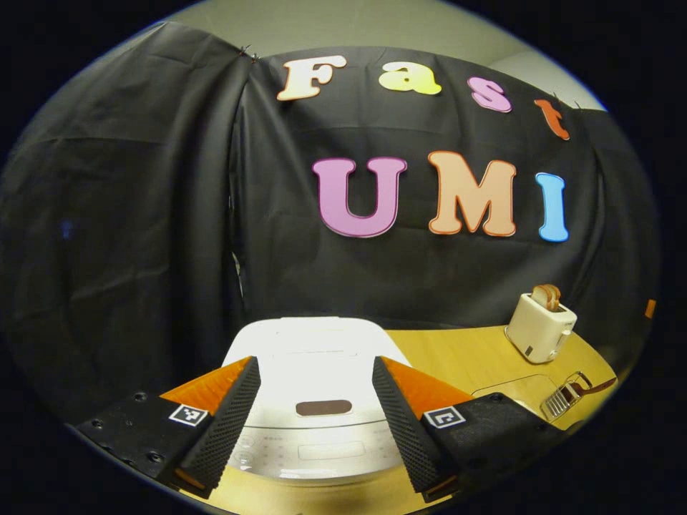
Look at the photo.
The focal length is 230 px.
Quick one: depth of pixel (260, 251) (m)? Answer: 0.708
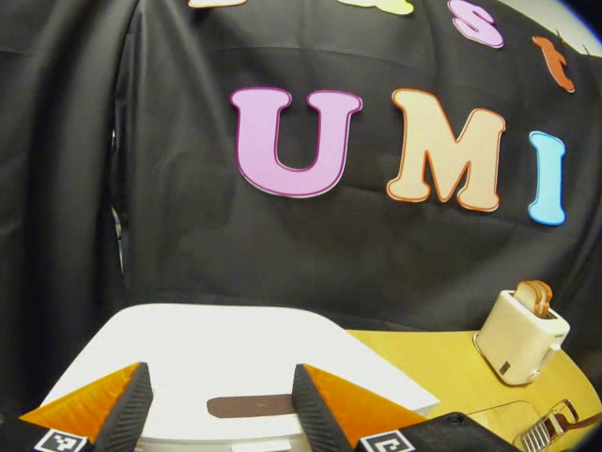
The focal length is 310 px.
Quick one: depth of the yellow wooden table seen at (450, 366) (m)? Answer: 0.505
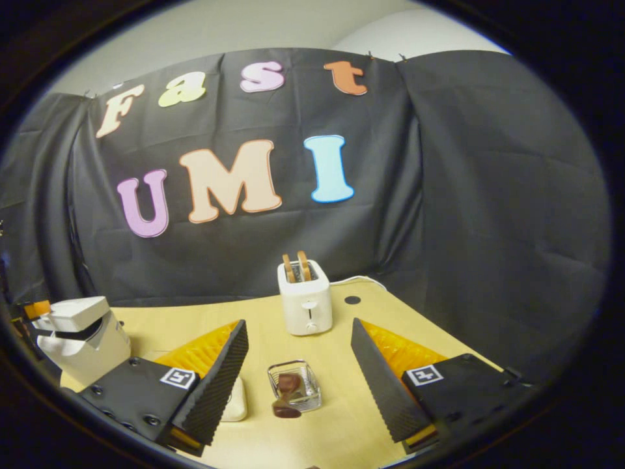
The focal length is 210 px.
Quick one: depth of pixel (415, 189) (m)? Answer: 0.845
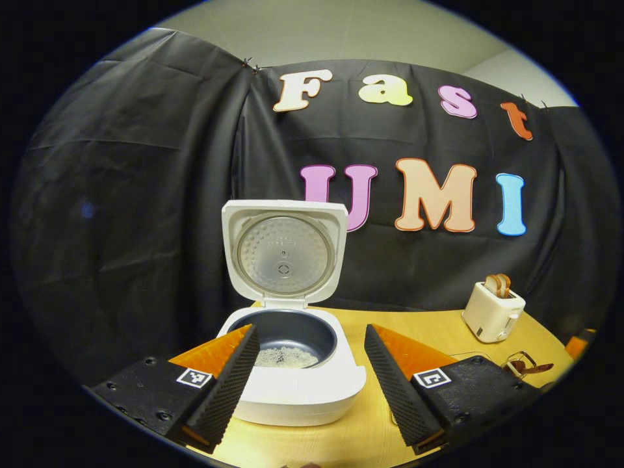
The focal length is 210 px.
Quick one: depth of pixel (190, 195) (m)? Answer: 0.606
